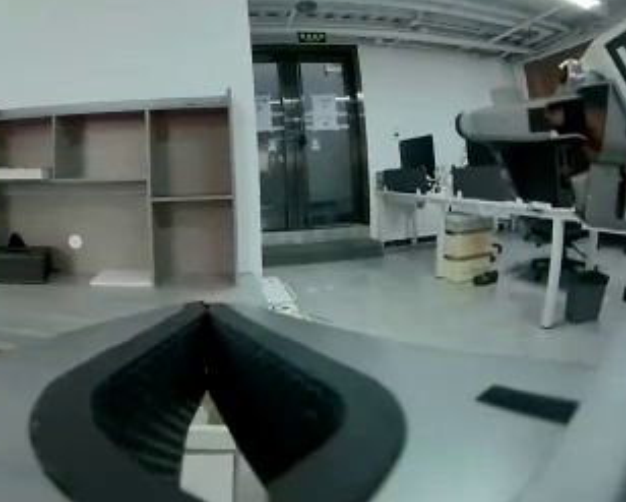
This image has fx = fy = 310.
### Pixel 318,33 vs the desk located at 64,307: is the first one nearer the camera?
Nope

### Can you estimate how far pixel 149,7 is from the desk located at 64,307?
1065 mm

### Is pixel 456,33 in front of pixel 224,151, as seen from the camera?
Nope

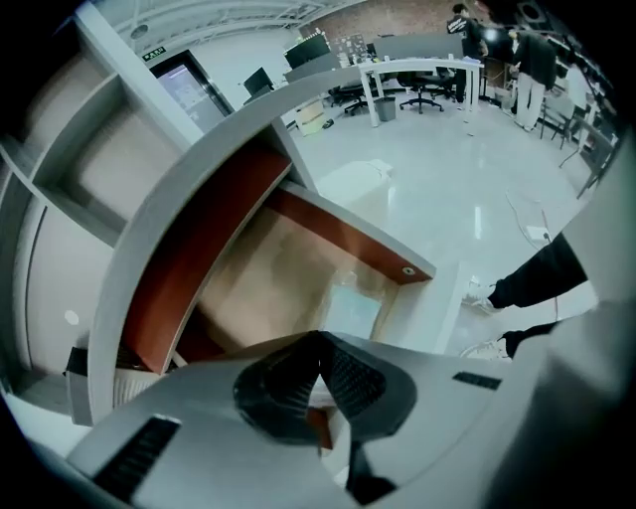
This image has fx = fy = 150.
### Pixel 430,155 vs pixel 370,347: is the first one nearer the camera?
Nope

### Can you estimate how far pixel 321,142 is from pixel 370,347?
2343 mm

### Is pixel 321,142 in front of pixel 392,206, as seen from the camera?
Nope

